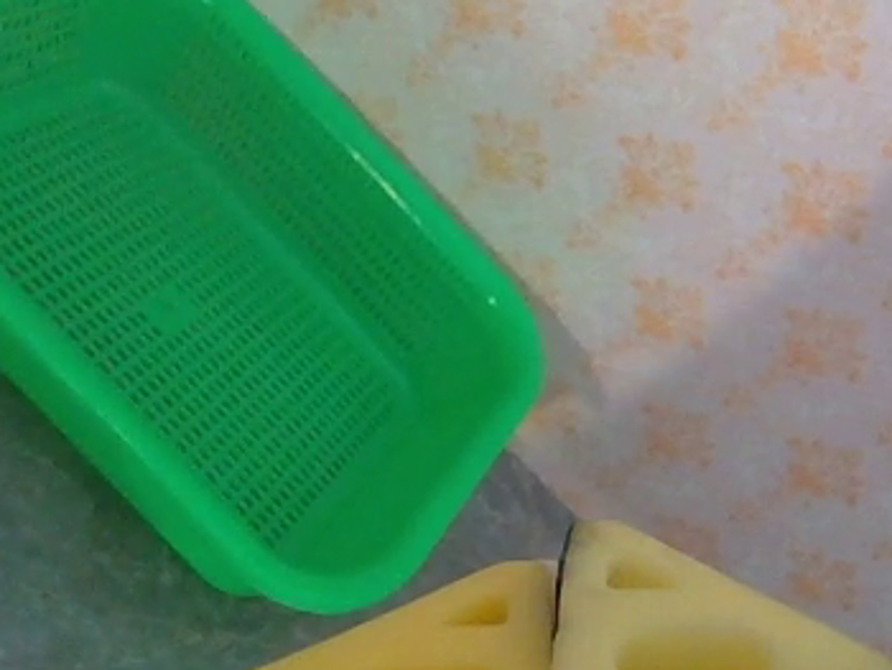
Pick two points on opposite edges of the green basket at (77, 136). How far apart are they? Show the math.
Actual size ≈ 24.9 cm
Opposite edges: (24, 388), (332, 88)
Size in the image = √((332 - 24)² + (388 - 88)²) = 430 px
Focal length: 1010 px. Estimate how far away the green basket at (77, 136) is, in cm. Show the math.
Depth = focal length × actual size / size in the image = 1010 × 24.9 / 430 = 58.5 cm
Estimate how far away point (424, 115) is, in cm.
62.8
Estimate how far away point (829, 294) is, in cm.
58.0
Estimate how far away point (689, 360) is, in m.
0.635
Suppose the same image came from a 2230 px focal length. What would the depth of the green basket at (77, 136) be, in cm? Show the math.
Depth = focal length × actual size / size in the image = 2230 × 24.9 / 430 = 129.1 cm
